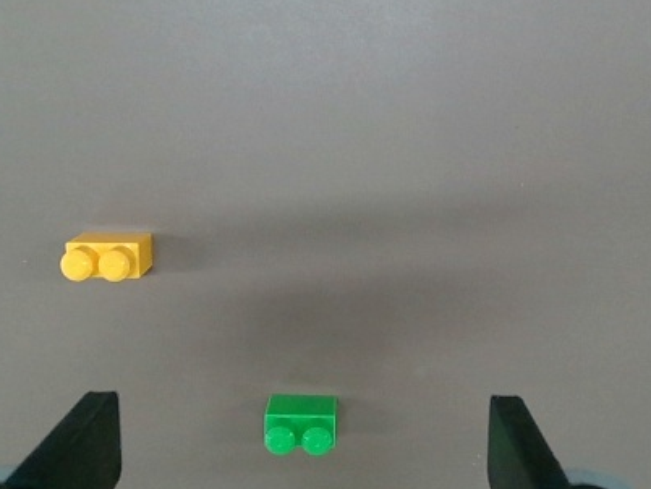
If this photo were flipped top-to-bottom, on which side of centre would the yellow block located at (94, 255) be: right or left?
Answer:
Left
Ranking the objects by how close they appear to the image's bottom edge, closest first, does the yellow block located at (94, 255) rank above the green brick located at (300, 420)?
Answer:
No
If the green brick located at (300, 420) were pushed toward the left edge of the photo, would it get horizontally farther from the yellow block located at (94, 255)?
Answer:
No
